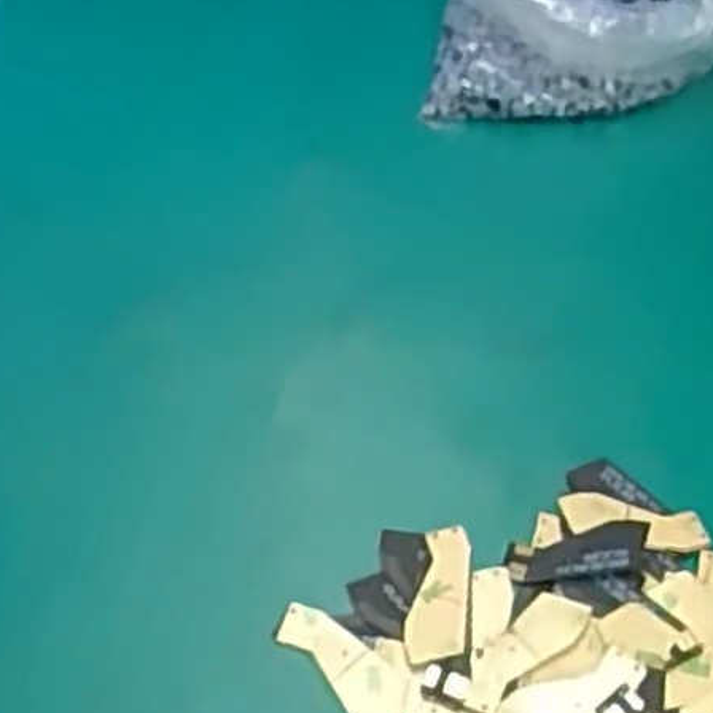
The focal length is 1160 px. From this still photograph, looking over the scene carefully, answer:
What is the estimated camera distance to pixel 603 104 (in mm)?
391

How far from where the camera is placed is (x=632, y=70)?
38.5 cm

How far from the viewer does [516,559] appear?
29.2 centimetres

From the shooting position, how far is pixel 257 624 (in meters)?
0.287

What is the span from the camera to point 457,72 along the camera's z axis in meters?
0.390

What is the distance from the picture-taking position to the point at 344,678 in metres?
0.276

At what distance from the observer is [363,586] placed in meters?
0.290
